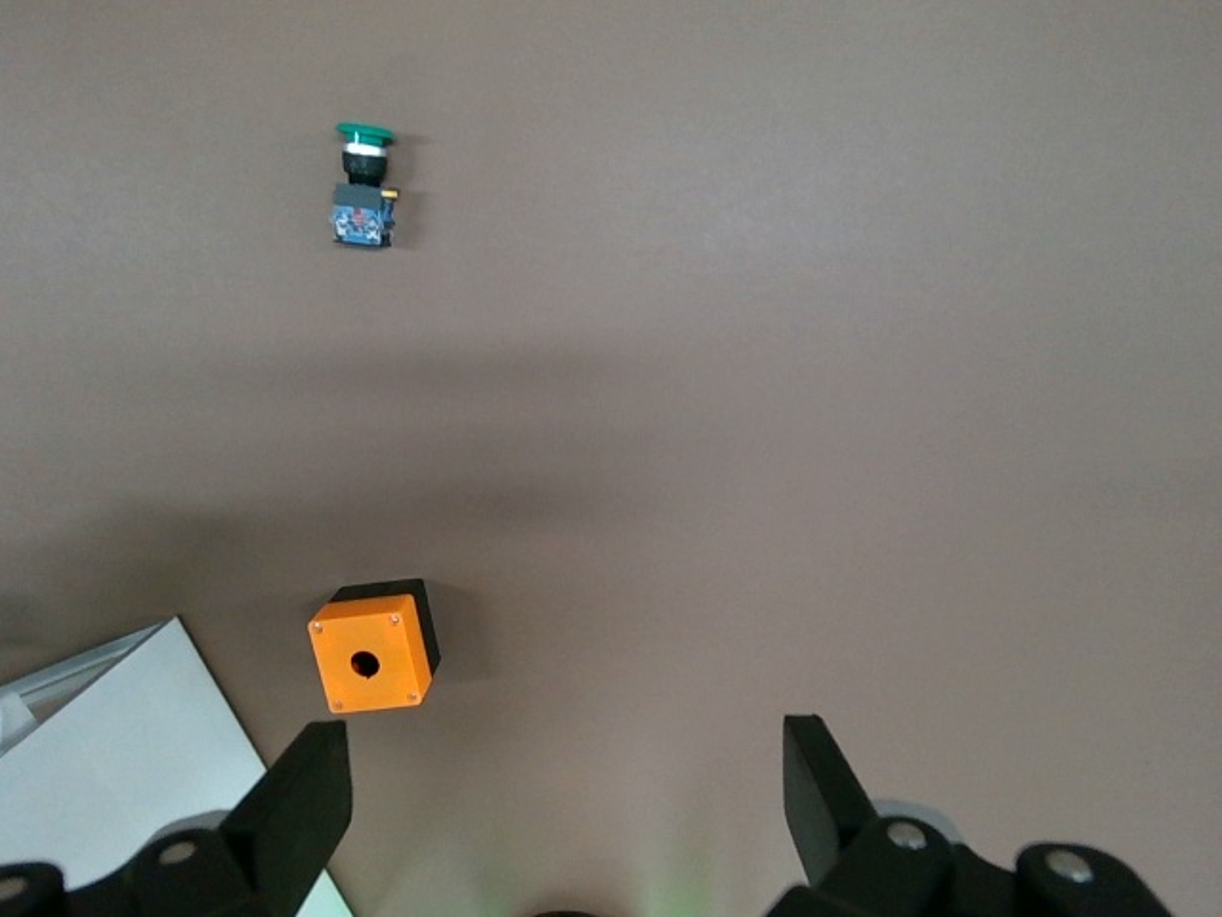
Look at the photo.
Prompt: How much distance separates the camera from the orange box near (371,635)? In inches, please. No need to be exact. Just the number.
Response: 22

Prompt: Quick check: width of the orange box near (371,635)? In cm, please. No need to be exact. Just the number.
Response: 9

